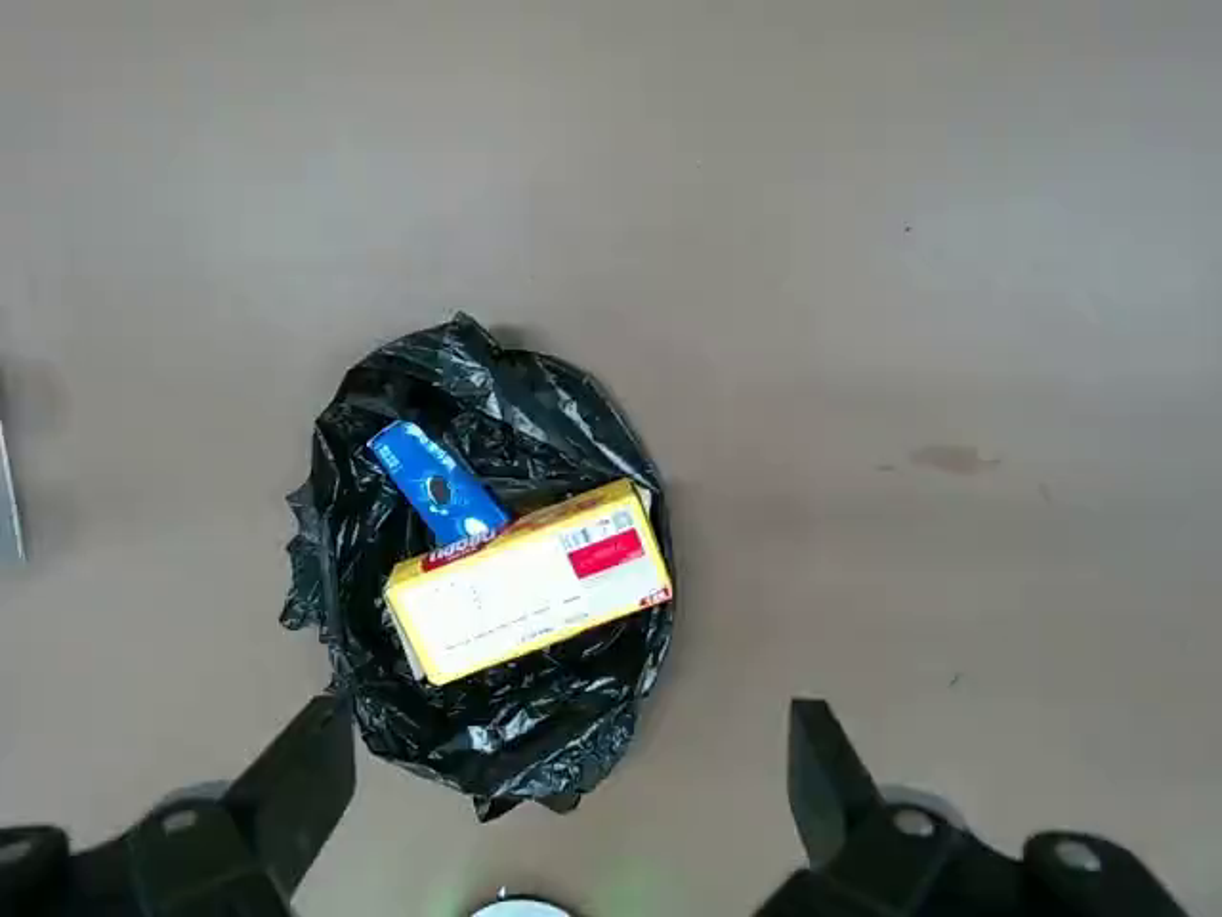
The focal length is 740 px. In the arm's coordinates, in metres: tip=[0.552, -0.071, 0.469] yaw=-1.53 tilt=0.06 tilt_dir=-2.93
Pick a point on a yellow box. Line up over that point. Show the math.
Yellow box: pixel (531, 583)
Going straight down, the gripper lands at: (607, 428)
Gap right in the picture: about -0.058 m
Gap up in the picture: about -0.110 m
Picture right, in the arm's axes = (cos(yaw), sin(yaw)) = (cos(-1.53), sin(-1.53)) = (0.041, -0.999)
Picture up, in the arm's axes = (-sin(yaw), cos(yaw)) = (0.999, 0.041)
Move = gap right * picture right + gap up * picture up = -0.058 * (0.041, -0.999) + (-0.110) * (0.999, 0.041) = (-0.112, 0.053) m
Target = tip + move = (0.552, -0.071) + (-0.112, 0.053) = (0.440, -0.018) m
Length of the move = sqrt((-0.112)^2 + 0.053^2) = 0.124 m
Lined up to begin with (within 0.02 m)? 0.124 >= 0.02, so no
